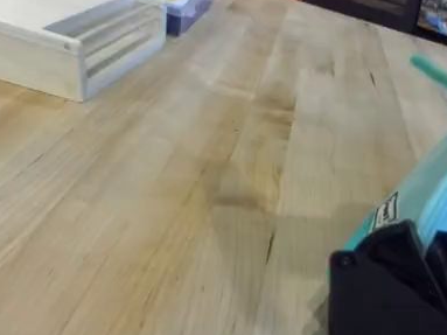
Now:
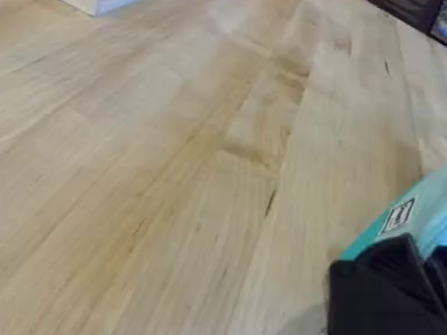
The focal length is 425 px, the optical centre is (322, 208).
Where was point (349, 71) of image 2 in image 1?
[335, 93]
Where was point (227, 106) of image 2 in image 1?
[217, 160]
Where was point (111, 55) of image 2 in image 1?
[103, 136]
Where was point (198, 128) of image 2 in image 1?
[193, 188]
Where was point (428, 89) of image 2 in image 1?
[418, 90]
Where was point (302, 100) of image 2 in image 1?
[291, 135]
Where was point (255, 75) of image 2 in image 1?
[241, 121]
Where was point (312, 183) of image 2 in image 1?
[309, 218]
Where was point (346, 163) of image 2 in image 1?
[341, 189]
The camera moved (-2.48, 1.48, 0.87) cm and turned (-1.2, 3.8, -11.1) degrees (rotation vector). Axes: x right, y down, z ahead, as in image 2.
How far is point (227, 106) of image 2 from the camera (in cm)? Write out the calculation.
Same point in image 1: (217, 160)
Lens distortion: small
With the camera's turn undone = (217, 160) rotated by (1.2, -3.8, 11.1) degrees = (199, 128)
Shift in x = 199 - 227 = -28 px
Pixels from centre = 199 - 322 = -123 px
Depth = (focal length * move right - pixels from centre * move ahead) / shift = (425 * (-2.48) - (-123) * 0.87) / (-28) = (-1054 - (-107.01)) / (-28) = -946.99 / (-28) = 33.8 cm
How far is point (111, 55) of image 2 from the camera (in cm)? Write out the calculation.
Same point in image 1: (103, 136)
Lens distortion: small
With the camera's turn undone = (103, 136) rotated by (1.2, -3.8, 11.1) degrees = (85, 79)
Shift in x = 85 - 111 = -26 px
Pixels from centre = 85 - 322 = -237 px
Depth = (focal length * move right - pixels from centre * move ahead) / shift = (425 * (-2.48) - (-237) * 0.87) / (-26) = (-1054 - (-206.19)) / (-26) = -847.81 / (-26) = 32.6 cm
